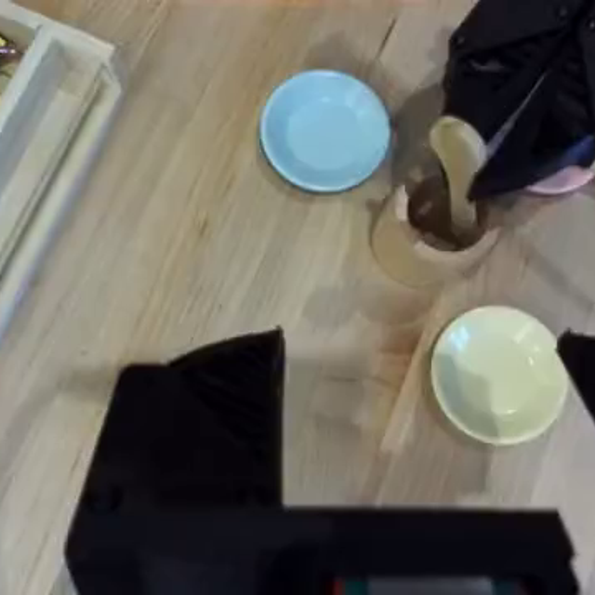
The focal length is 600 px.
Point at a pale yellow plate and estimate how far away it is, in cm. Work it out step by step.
Pixel: (499, 377)
Endpoints: (476, 309), (520, 442)
Size in pixels = √((520 - 476)² + (442 - 309)²) = 140 px
Real size ≈ 7.9 cm
Depth = focal length × real size / size in pixels = 600 × 7.9 / 140 = 33.9 cm
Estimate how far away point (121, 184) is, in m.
0.365
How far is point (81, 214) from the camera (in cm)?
36.0
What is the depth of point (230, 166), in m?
0.371
